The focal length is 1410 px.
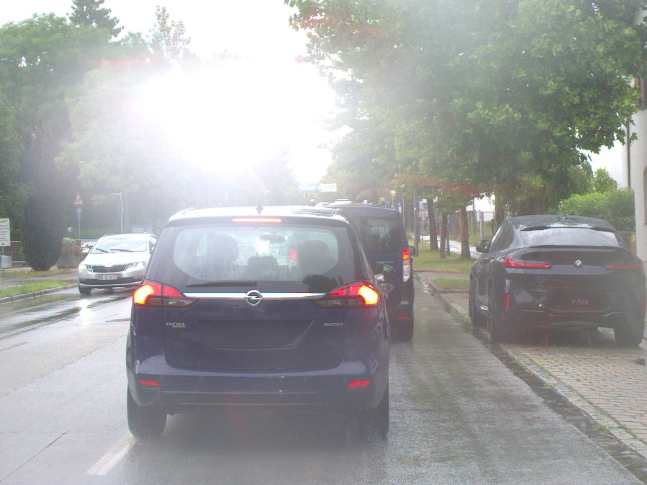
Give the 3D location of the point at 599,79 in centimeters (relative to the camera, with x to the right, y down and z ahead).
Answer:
(566, -332, 2871)

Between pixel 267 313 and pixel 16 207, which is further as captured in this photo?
pixel 16 207

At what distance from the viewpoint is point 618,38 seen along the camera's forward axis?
95.4ft

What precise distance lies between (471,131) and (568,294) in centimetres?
1325

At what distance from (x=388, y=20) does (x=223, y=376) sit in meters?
24.3

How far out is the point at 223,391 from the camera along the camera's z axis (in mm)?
8918

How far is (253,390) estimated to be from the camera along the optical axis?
29.2ft

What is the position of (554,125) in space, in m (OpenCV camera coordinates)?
(4.65, -2.34, 28.25)

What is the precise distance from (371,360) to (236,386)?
88 cm

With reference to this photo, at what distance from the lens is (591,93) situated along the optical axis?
93.9ft

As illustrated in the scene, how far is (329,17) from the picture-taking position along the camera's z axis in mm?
30426

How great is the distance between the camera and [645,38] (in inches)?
1176

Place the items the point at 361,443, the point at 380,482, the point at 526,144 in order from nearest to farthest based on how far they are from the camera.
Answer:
the point at 380,482 < the point at 361,443 < the point at 526,144

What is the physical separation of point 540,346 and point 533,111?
12.4 meters

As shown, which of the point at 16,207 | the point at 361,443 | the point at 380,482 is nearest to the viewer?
the point at 380,482

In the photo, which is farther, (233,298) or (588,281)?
(588,281)

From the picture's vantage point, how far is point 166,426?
8.91m

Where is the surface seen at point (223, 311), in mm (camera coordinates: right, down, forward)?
(-640, 436, 8982)

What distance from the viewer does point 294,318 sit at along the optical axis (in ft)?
29.4

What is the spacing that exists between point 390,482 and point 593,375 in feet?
20.7

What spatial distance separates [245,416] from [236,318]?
622 mm

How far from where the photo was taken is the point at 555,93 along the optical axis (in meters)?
27.8

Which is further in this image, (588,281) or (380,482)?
(588,281)
